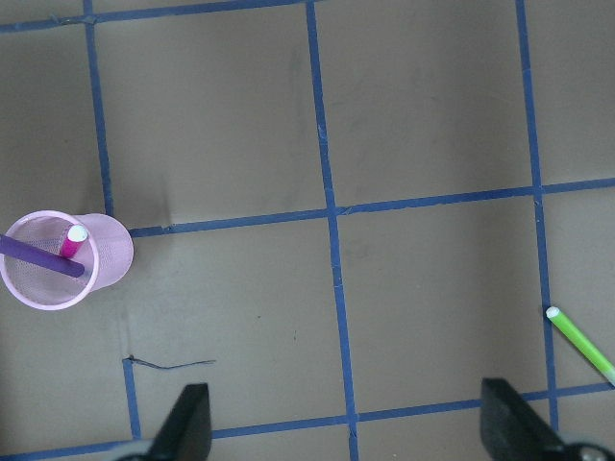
The estimated depth of the surface at column 520, row 227 from the camera is 0.515 m.
The z-distance from the camera to the surface at column 571, row 110 is 0.511 m.
The distance between the camera and the surface at column 525, row 175 comes out to 0.513 m.
The range from the camera to the surface at column 578, row 208 is 0.516 m.
From the lens, the surface at column 79, row 366 is about 0.505 m away.
The surface at column 528, row 327 sits 0.520 m from the camera.
